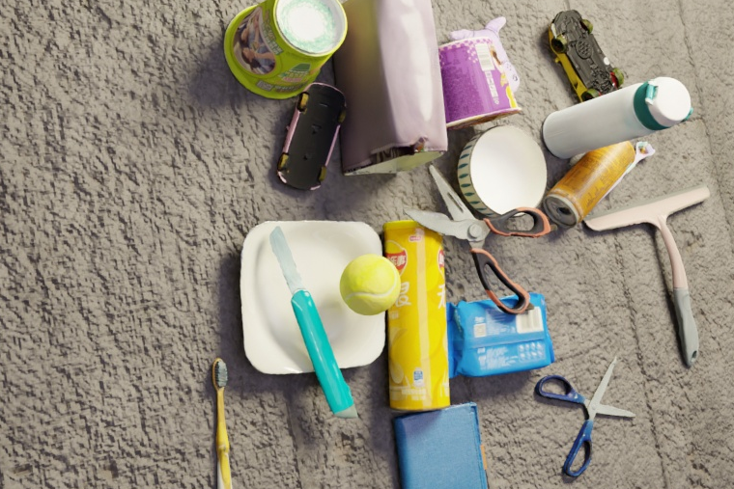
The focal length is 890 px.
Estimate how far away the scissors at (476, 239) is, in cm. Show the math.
Edge pixels: (430, 164), (530, 308)
Physical size across the line of sight ~ 20.7 cm
Apparent size = sqrt((530 - 430)**2 + (308 - 164)**2) = 175 px
Distance from the camera = focal length * physical size / apparent size = 890 * 20.7 / 175 = 105.3 cm
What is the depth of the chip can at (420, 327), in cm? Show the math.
Edge pixels: (411, 219), (418, 411)
Physical size across the line of sight ~ 22.0 cm
Apparent size = sqrt((418 - 411)**2 + (411 - 219)**2) = 192 px
Distance from the camera = focal length * physical size / apparent size = 890 * 22.0 / 192 = 102.0 cm
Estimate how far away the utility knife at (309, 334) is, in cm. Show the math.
Edge pixels: (271, 231), (347, 418)
Physical size across the line of sight ~ 21.4 cm
Apparent size = sqrt((347 - 271)**2 + (418 - 231)**2) = 202 px
Distance from the camera = focal length * physical size / apparent size = 890 * 21.4 / 202 = 94.3 cm
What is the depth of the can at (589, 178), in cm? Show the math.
Edge pixels: (629, 141), (552, 222)
Physical size across the line of sight ~ 15.1 cm
Apparent size = sqrt((629 - 552)**2 + (222 - 141)**2) = 112 px
Distance from the camera = focal length * physical size / apparent size = 890 * 15.1 / 112 = 120.0 cm
